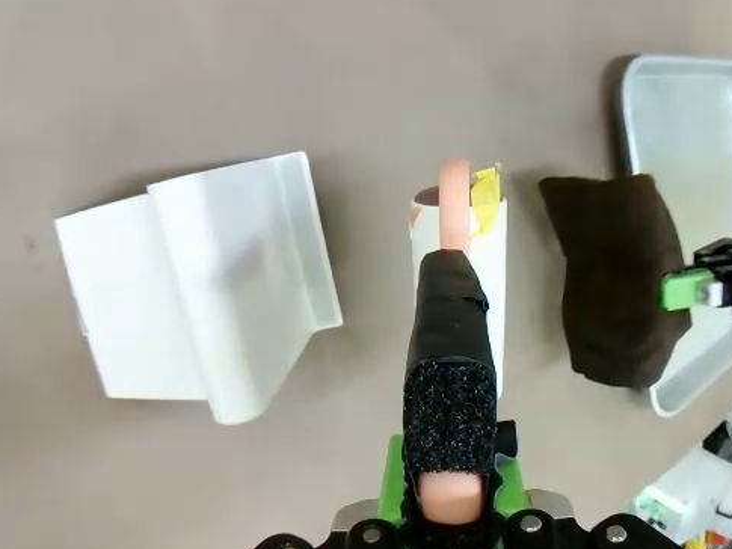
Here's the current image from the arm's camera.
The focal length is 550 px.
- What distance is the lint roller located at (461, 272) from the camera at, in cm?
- The lint roller located at (461, 272) sits about 17.2 cm away.
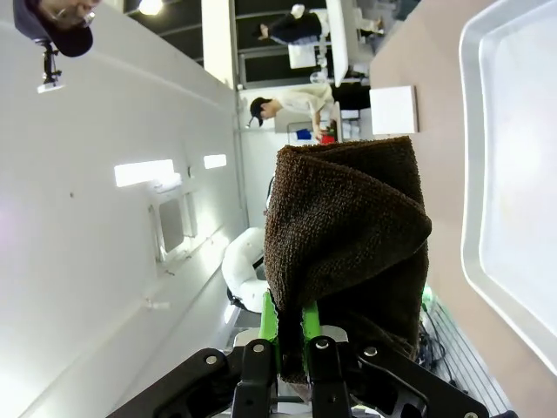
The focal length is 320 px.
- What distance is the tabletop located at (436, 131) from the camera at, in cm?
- The tabletop located at (436, 131) sits about 55.0 cm away.
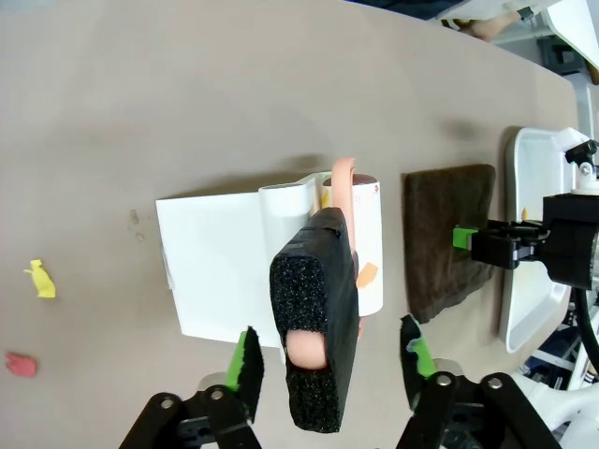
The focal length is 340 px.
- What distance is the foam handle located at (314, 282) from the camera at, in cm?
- The foam handle located at (314, 282) sits about 11.3 cm away.
